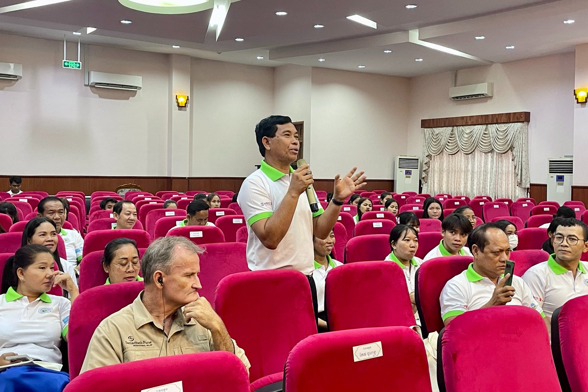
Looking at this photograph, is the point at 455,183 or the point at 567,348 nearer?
the point at 567,348

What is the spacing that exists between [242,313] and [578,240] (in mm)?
2319

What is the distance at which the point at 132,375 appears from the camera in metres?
1.40

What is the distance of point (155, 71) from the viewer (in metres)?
14.8

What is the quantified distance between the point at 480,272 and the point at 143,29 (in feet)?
30.0

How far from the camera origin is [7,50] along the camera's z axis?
12992mm

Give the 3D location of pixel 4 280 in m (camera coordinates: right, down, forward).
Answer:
(-1.58, 0.46, 3.04)

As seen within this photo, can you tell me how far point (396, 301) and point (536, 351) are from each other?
108 cm

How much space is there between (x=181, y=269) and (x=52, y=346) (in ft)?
4.26

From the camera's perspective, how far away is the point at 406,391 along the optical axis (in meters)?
1.72

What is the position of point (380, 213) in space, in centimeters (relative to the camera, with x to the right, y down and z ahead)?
(103, 21, 664)

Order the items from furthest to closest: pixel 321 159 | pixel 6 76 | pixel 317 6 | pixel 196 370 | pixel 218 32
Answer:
pixel 321 159 → pixel 6 76 → pixel 218 32 → pixel 317 6 → pixel 196 370

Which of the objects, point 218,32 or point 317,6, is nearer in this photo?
point 317,6

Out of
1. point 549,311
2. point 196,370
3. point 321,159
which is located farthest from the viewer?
point 321,159

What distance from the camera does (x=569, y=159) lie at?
12.7 meters

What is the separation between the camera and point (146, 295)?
79.0 inches

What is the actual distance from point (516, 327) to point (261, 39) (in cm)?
1023

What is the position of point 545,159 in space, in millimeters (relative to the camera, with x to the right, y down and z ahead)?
(6133, -890, 13555)

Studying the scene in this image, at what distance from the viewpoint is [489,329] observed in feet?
6.52

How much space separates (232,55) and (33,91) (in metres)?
5.00

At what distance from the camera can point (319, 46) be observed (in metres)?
13.1

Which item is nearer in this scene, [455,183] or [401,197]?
[401,197]

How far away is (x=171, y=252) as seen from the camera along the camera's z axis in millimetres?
2014
